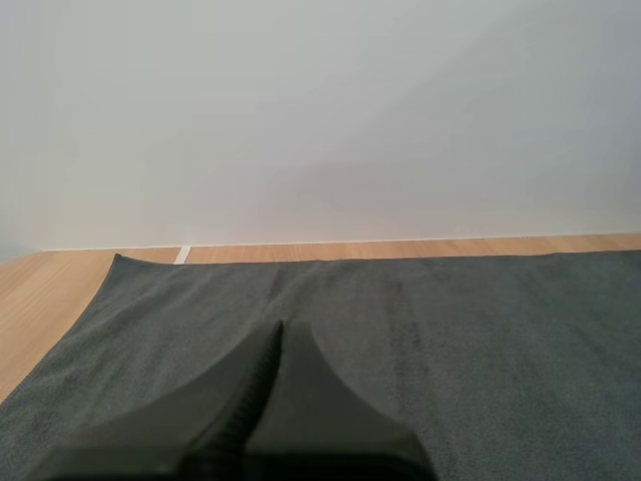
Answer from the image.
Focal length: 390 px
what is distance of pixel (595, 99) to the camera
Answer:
Somewhere near 43.2 cm.
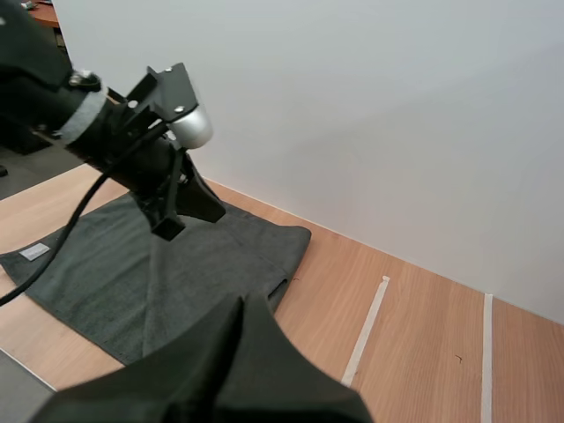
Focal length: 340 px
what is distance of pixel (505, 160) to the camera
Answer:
Somewhere near 45.3 cm.
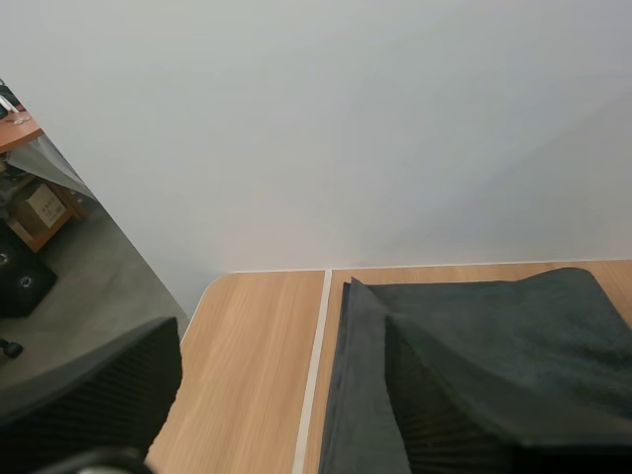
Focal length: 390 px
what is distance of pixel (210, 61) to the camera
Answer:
Somewhere near 42.7 cm.
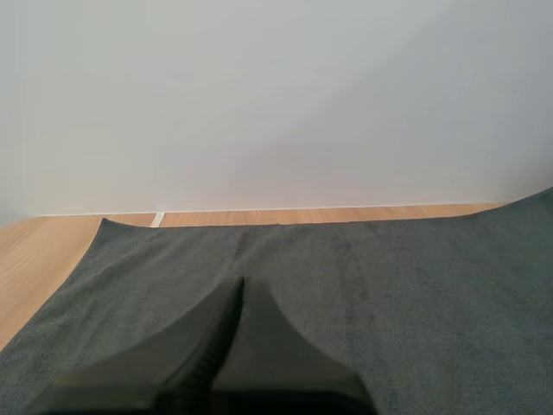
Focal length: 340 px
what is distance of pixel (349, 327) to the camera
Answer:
Somewhere near 29.5 cm.
